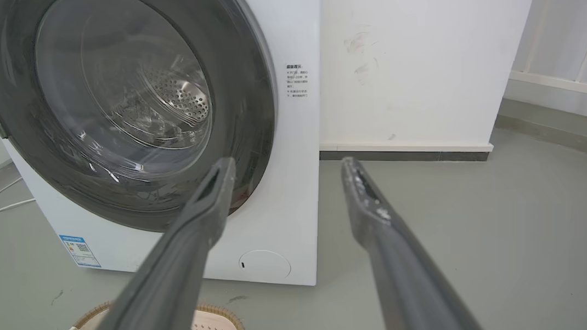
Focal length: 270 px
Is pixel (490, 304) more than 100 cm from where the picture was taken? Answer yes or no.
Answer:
no
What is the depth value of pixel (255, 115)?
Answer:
36.4 cm
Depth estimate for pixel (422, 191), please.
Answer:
96.1 cm
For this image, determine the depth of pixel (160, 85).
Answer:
45.0 cm
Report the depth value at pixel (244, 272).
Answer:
64.1 cm
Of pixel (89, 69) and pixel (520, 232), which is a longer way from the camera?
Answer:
pixel (520, 232)
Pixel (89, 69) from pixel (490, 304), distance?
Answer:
94.0 cm
